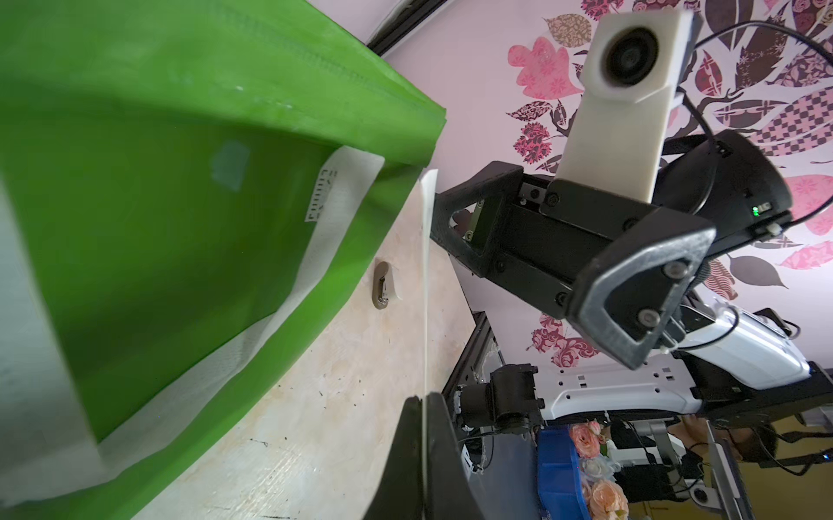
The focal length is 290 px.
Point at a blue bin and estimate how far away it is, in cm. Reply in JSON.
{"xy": [559, 475], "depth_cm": 69.3}
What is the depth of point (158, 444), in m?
0.11
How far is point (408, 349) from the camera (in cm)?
46.9
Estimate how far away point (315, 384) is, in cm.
30.9
